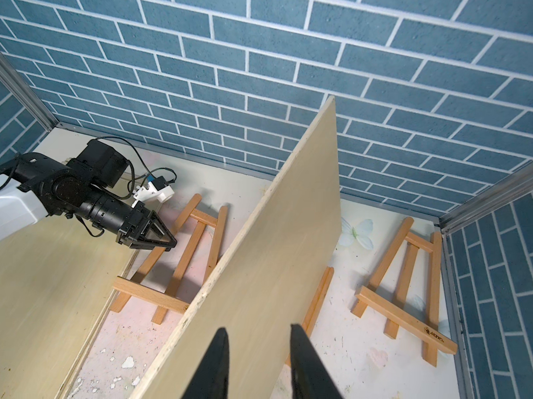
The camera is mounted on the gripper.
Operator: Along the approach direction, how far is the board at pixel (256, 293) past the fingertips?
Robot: 112 mm
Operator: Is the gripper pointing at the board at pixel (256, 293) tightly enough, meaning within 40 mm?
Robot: No
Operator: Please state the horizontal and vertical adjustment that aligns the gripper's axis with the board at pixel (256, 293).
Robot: Right: 1 mm and down: 94 mm
